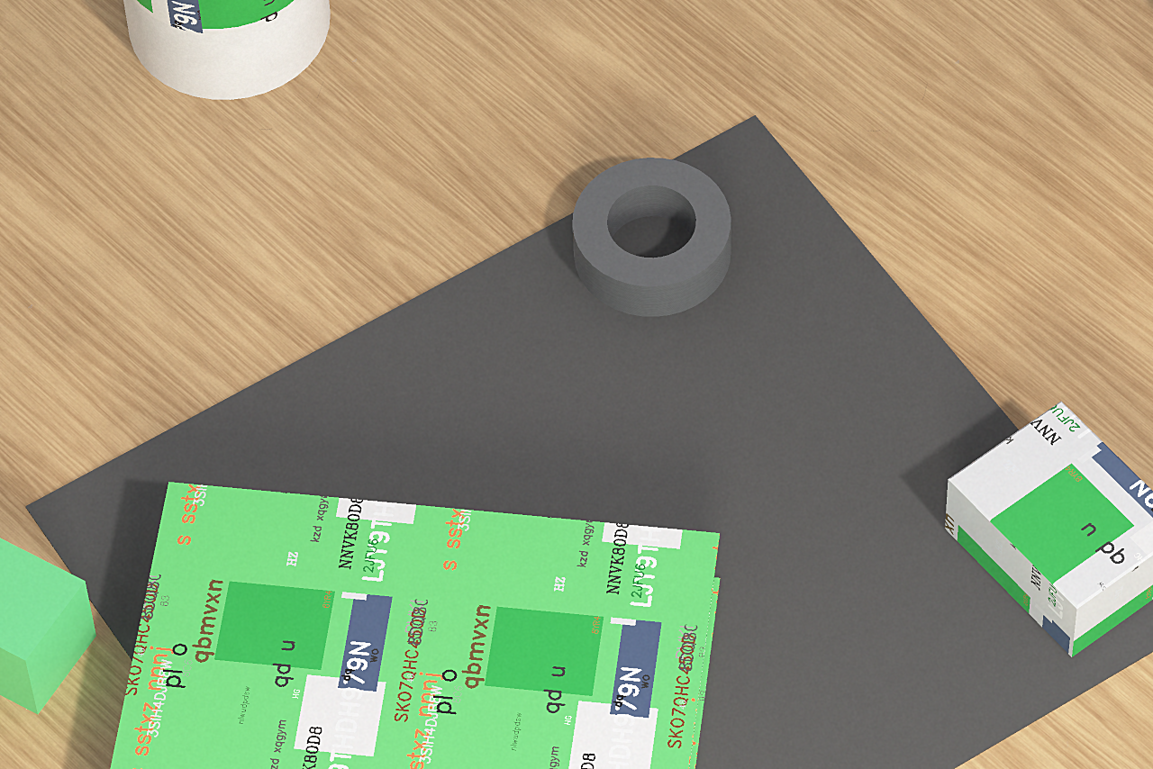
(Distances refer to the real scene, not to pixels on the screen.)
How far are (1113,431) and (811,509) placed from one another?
4.41 inches

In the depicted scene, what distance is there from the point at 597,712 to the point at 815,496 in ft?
0.433

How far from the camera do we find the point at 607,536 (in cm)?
173.0

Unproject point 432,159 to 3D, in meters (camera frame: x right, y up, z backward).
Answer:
(-0.053, 0.083, -1.860)

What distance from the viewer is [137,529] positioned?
1.773m

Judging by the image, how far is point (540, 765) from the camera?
66.17 inches

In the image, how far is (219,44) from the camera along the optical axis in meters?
1.850

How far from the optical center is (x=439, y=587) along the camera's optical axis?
5.644 feet

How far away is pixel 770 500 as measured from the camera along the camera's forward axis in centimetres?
177.2

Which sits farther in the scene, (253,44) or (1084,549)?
(253,44)

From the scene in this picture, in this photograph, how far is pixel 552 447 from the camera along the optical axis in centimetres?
178.7

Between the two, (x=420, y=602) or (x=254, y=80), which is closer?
(x=420, y=602)

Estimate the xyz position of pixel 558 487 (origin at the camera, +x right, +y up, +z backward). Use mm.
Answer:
(-6, -36, -1778)

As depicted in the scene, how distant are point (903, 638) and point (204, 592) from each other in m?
0.240

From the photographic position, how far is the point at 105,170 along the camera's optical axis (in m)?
1.861

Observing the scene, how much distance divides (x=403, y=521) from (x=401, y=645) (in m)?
0.049
